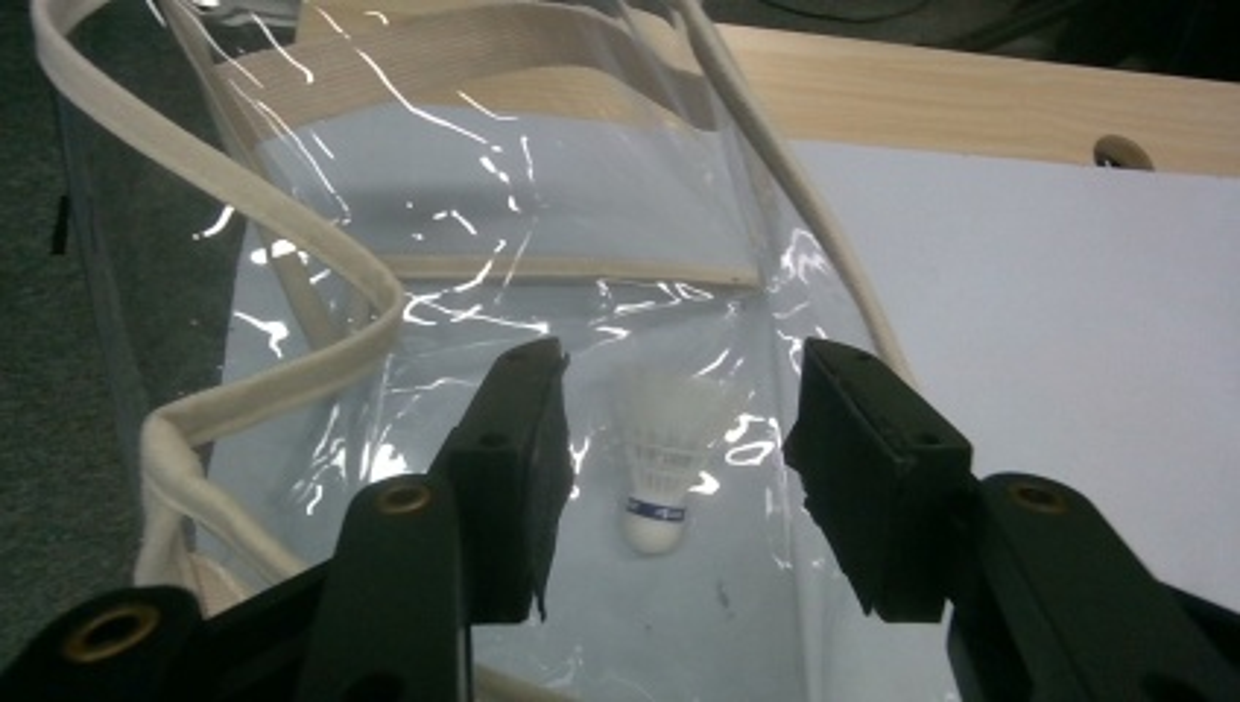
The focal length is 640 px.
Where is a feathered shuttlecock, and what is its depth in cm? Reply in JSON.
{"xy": [677, 410], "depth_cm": 30.7}
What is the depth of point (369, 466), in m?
0.279
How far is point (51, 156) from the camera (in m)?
1.012
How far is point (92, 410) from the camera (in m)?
0.915
